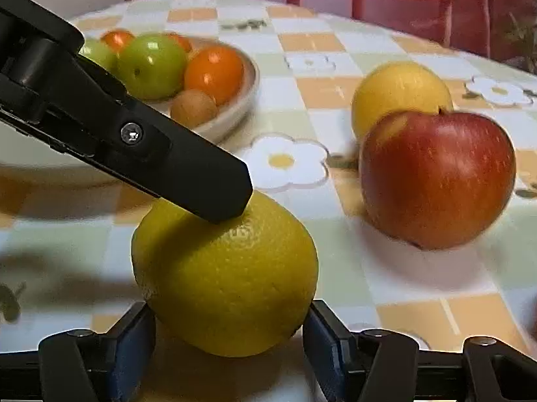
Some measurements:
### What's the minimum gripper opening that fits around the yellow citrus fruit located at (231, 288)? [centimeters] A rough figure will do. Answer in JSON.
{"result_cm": 5}

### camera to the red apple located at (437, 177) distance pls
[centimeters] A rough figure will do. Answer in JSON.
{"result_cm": 17}

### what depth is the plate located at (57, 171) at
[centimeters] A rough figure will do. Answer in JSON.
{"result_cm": 23}

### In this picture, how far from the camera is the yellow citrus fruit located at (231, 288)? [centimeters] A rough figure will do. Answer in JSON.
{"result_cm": 12}

